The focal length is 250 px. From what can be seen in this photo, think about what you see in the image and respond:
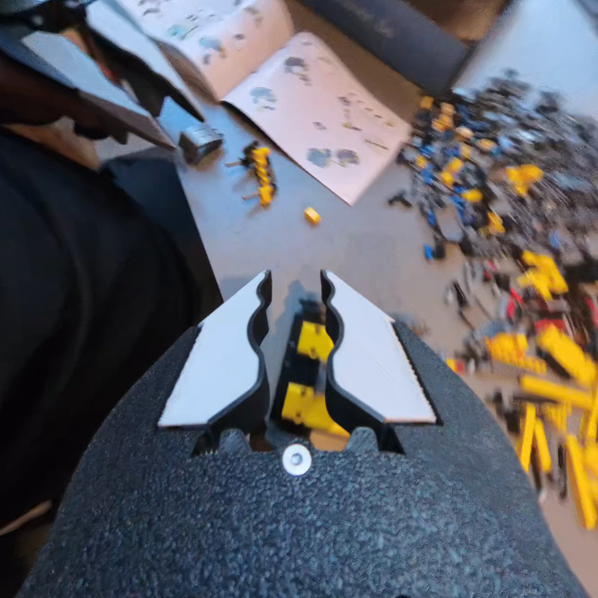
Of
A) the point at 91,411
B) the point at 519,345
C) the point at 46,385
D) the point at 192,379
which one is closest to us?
the point at 192,379

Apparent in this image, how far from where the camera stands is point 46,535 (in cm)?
22.8

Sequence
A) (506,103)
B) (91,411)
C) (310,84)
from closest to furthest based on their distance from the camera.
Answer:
1. (91,411)
2. (310,84)
3. (506,103)

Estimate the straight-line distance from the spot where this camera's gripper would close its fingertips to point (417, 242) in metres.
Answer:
0.172

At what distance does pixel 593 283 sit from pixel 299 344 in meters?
0.329

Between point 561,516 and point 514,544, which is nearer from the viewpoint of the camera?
point 514,544

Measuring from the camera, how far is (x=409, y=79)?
29.8cm

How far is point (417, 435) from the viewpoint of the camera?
60mm

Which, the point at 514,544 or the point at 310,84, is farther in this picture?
the point at 310,84

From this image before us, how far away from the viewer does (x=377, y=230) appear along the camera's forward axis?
0.262 metres

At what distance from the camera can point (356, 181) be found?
26.9cm

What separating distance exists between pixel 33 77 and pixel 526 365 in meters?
0.466

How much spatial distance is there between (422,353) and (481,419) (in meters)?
0.024

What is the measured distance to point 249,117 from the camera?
27.3cm

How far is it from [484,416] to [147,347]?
0.905 ft

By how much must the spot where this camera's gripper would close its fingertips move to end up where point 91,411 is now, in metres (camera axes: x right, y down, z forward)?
(-0.173, 0.108, 0.057)

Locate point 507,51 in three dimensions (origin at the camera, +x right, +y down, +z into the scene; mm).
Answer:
(266, -315, 320)

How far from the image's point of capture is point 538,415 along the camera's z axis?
238 mm

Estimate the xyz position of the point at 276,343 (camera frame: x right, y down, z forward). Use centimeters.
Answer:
(-2.1, 4.2, 23.3)

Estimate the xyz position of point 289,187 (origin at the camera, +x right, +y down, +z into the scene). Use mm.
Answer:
(-10, -117, 263)

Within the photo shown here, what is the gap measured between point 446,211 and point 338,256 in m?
0.121

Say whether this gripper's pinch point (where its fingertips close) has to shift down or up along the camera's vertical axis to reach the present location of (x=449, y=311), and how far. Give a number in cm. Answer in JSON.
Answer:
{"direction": "down", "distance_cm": 2.7}

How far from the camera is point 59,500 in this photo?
0.774 ft

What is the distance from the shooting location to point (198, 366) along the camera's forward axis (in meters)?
0.077

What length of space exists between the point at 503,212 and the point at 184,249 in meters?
0.386

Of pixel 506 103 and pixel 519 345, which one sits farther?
pixel 506 103

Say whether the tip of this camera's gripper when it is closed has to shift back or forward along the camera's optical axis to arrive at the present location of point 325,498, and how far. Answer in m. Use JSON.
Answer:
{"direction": "back", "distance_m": 0.107}
